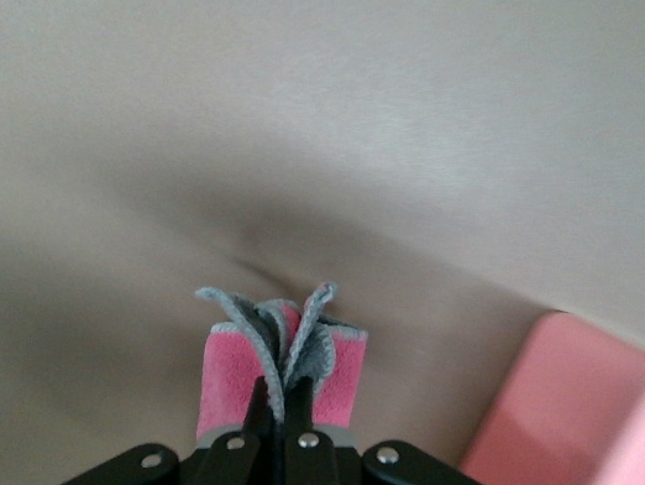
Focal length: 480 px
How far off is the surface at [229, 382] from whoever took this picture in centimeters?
Approximately 17.7 centimeters.
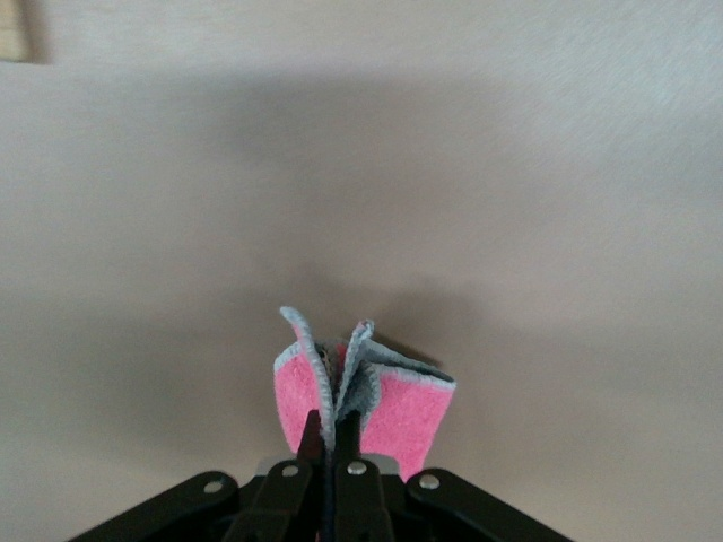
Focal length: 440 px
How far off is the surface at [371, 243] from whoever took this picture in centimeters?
Approximately 21.4 centimeters.
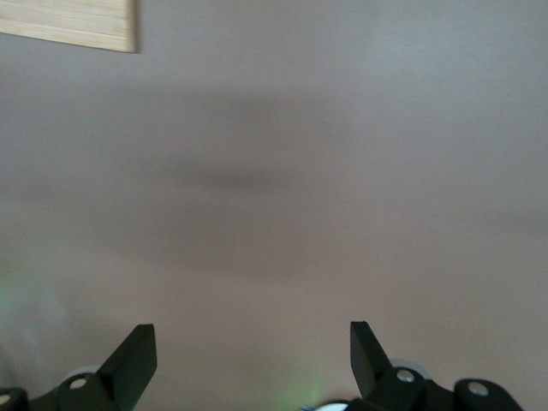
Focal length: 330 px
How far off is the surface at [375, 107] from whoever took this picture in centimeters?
Approximately 44.5 centimeters.
